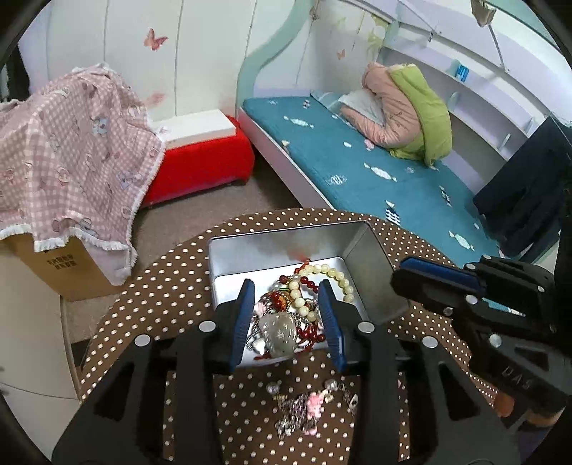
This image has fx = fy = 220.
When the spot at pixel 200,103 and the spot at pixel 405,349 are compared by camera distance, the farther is the spot at pixel 200,103.
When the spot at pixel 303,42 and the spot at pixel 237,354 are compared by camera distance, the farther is the spot at pixel 303,42.
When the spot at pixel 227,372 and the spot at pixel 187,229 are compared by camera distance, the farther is the spot at pixel 187,229.
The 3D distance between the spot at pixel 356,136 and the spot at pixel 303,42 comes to 28.5in.
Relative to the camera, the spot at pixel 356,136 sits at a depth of 44.4in.
